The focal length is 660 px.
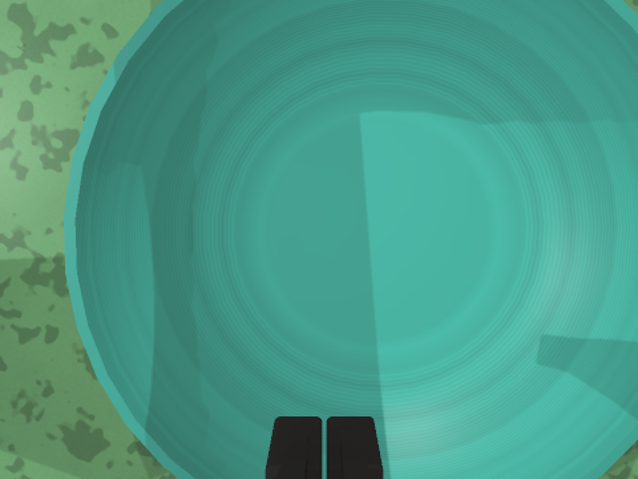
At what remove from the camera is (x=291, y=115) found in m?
0.20

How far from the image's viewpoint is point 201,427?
19.1 cm

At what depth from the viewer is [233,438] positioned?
0.20m

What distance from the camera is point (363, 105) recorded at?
20.1cm

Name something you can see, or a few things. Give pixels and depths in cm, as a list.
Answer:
- bowl [392,232]: 20.7 cm

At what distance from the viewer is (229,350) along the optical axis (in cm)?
20.5

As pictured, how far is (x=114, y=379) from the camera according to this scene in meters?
0.18

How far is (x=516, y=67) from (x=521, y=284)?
67 mm

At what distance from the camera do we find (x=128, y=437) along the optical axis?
0.730 ft

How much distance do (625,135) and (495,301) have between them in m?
0.06

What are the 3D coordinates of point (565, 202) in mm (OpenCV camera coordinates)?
(75, -11, 198)

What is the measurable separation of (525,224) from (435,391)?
0.06 meters

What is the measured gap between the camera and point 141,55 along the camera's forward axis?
166 mm

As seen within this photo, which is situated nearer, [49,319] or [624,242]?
[624,242]

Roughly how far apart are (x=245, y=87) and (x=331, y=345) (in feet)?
0.28

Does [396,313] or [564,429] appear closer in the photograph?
[564,429]

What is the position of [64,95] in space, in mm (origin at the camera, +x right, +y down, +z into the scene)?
(-79, -45, 207)
